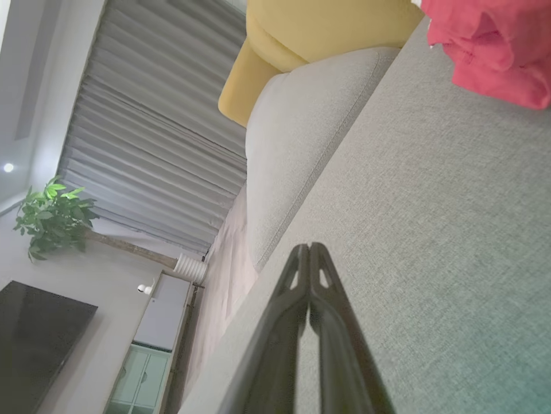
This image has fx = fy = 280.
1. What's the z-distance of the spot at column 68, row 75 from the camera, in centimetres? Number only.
326.2
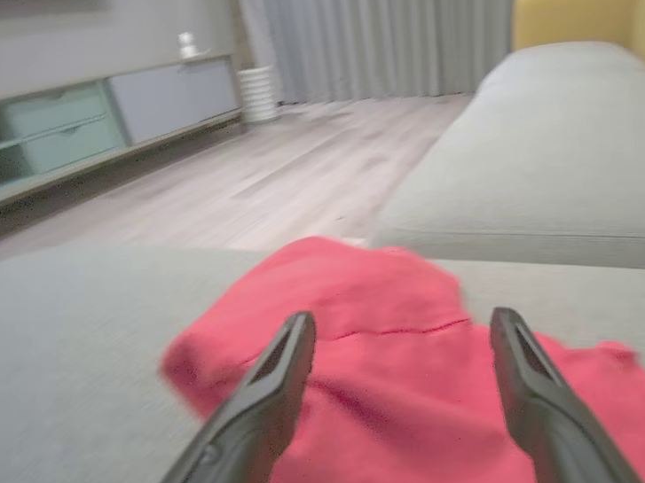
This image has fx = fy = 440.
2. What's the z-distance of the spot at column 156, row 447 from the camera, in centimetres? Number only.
21.6
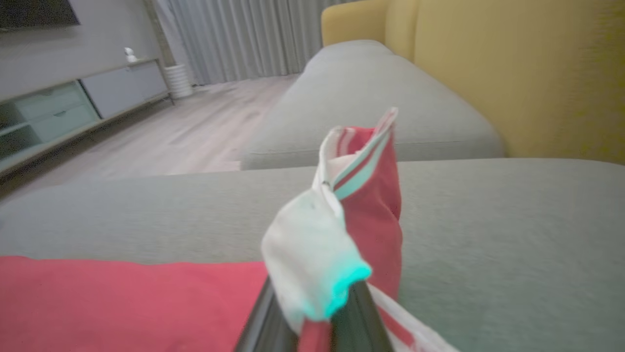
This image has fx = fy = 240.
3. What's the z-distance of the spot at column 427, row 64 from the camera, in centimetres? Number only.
102.1
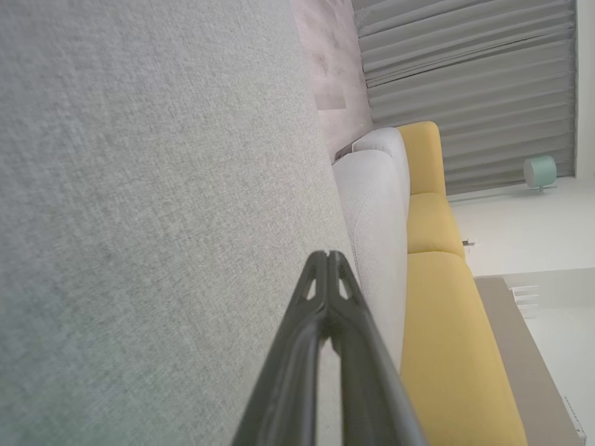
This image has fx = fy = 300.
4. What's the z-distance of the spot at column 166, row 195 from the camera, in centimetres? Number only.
13.9
